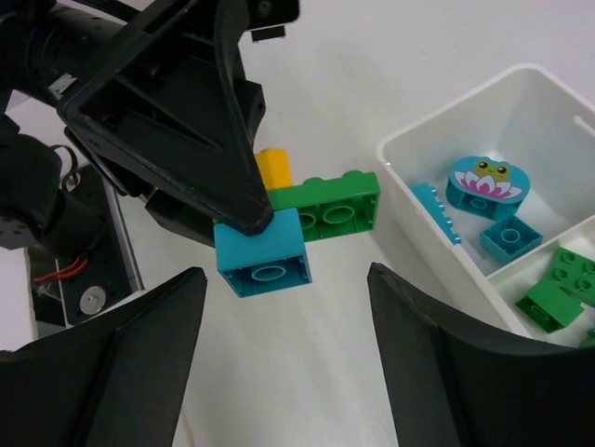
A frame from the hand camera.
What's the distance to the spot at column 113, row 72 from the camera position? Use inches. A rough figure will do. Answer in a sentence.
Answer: The spot at column 113, row 72 lies at roughly 6 in from the camera.
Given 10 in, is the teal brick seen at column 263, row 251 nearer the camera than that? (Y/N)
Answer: Y
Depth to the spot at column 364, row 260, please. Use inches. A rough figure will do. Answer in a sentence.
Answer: From the viewpoint of this photo, the spot at column 364, row 260 is 13 in away.
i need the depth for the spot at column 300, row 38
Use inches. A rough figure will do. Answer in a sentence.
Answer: From the viewpoint of this photo, the spot at column 300, row 38 is 19 in away.
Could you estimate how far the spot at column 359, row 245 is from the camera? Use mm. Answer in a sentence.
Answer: Relative to the camera, the spot at column 359, row 245 sits at a depth of 343 mm.
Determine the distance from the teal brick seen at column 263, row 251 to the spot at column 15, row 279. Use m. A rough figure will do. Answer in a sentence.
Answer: From the teal brick seen at column 263, row 251 to the spot at column 15, row 279 it is 0.43 m.
